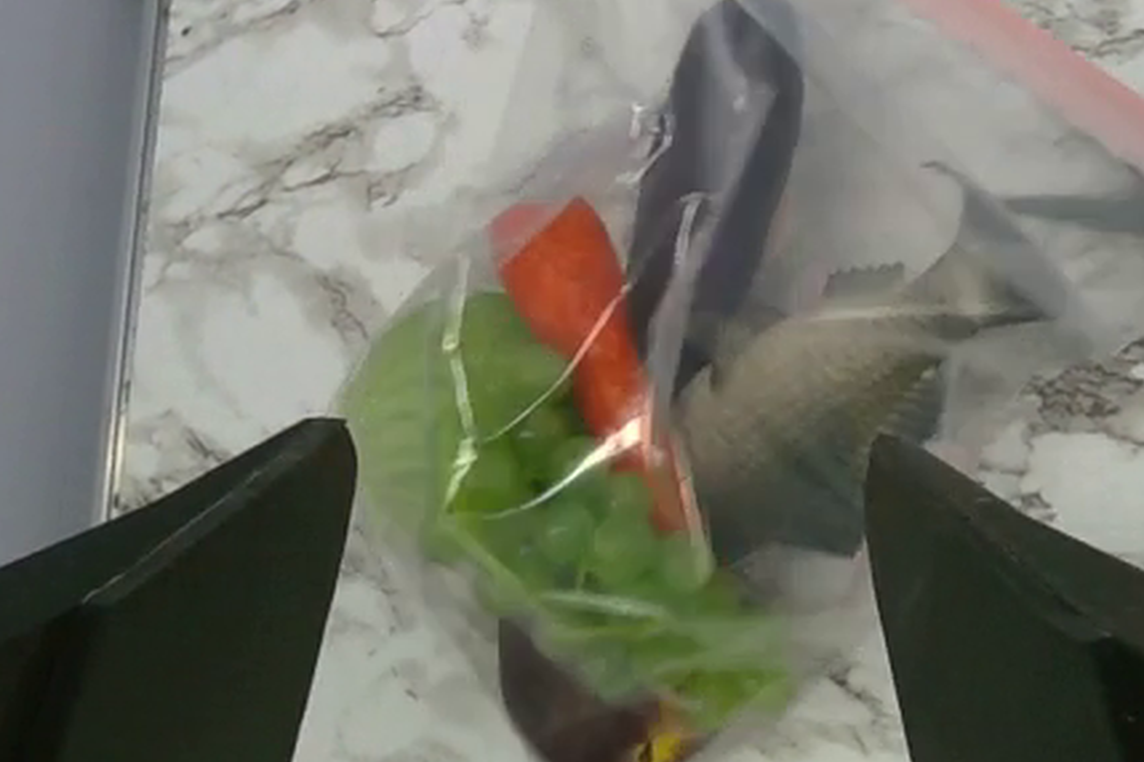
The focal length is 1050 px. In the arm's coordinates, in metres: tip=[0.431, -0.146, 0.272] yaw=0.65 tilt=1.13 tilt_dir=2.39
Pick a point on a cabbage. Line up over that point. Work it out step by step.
Cabbage: pixel (508, 478)
Spot straight below the gripper: (859, 525)
Gap right in the image ≈ -0.082 m
Gap up in the image ≈ 0.010 m
Image right, in the arm's axes = (cos(yaw), sin(yaw)) = (cos(0.65), sin(0.65)) = (0.796, 0.605)
Image up, in the arm's axes = (-sin(yaw), cos(yaw)) = (-0.605, 0.796)
Move = gap right × image right + gap up × image up = -0.082 × (0.796, 0.605) + 0.010 × (-0.605, 0.796) = (-0.071, -0.042) m
New position = tip + move = (0.431, -0.146) + (-0.071, -0.042) = (0.360, -0.188) m
Distance to move = √((-0.071)² + (-0.042)²) = 0.082 m
Lined up to begin with (within 0.02 m)? 0.082 ≥ 0.02, so no
